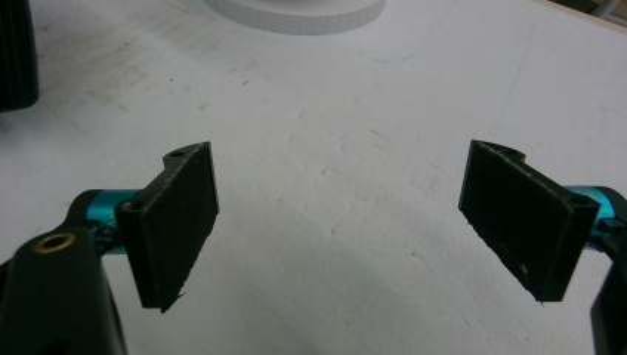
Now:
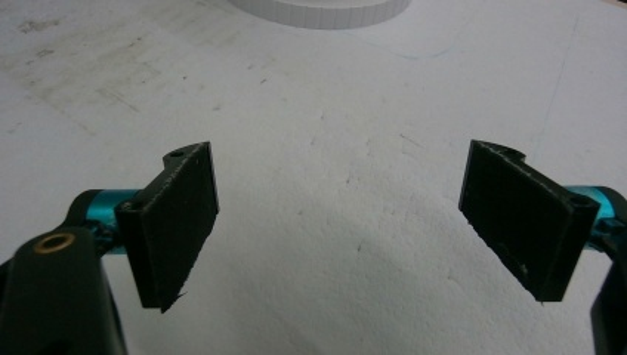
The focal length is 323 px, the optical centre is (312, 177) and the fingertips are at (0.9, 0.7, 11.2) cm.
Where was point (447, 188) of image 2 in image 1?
[412, 177]
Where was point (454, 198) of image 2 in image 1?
[419, 187]
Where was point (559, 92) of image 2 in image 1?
[516, 91]
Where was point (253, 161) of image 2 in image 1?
[236, 156]
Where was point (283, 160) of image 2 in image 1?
[263, 154]
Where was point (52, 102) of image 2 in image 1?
[44, 103]
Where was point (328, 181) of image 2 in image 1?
[305, 172]
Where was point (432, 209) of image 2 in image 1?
[400, 195]
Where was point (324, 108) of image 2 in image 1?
[302, 107]
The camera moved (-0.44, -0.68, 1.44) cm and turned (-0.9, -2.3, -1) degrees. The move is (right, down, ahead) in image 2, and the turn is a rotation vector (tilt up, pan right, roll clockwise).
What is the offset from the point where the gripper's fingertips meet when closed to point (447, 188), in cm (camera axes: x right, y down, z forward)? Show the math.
In image 1: (412, 177)
Lens distortion: small
With the camera's turn undone = (412, 177) rotated by (0.9, 2.3, 1) degrees = (426, 174)
Disparity in x = 426 - 447 = -21 px
Pixels from centre = 426 - 312 = 114 px
Depth = (focal length · move right - pixels from centre · move ahead) / disparity = (323 · (-0.44) - 114 · 1.44) / (-21) = (-142.12 - 164.16) / (-21) = -306.28 / (-21) = 14.6 cm
Right of the camera = (x - centre x) · depth / focal length = (447 - 312) · 14.6 / 323 = 6.1 cm
Down from the camera = (y - centre y) · depth / focal length = (188 - 177) · 14.6 / 323 = 0.5 cm
Offset = (right, down, depth) - fingertips = (6.1, 0.5, 14.6) - (0.9, 0.7, 11.2) = (5.2, -0.2, 3.4) cm
Between the fingers? no
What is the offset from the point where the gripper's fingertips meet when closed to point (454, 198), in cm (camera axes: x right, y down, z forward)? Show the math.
In image 1: (419, 187)
Lens distortion: small
With the camera's turn undone = (419, 187) rotated by (0.9, 2.3, 1) degrees = (433, 184)
Disparity in x = 433 - 454 = -21 px
Pixels from centre = 433 - 312 = 121 px
Depth = (focal length · move right - pixels from centre · move ahead) / disparity = (323 · (-0.44) - 121 · 1.44) / (-21) = (-142.12 - 174.24) / (-21) = -316.36 / (-21) = 15.1 cm
Right of the camera = (x - centre x) · depth / focal length = (454 - 312) · 15.1 / 323 = 6.6 cm
Down from the camera = (y - centre y) · depth / focal length = (198 - 177) · 15.1 / 323 = 1.0 cm
Offset = (right, down, depth) - fingertips = (6.6, 1.0, 15.1) - (0.9, 0.7, 11.2) = (5.7, 0.3, 3.9) cm
Between the fingers? no
